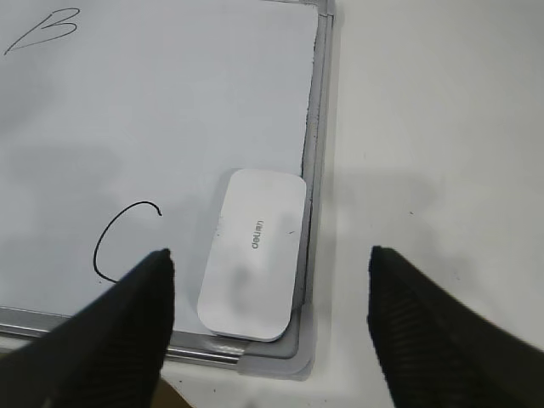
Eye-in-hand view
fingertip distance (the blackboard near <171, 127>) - 30.6 cm
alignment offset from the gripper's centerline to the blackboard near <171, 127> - left 8.9 cm, down 3.9 cm
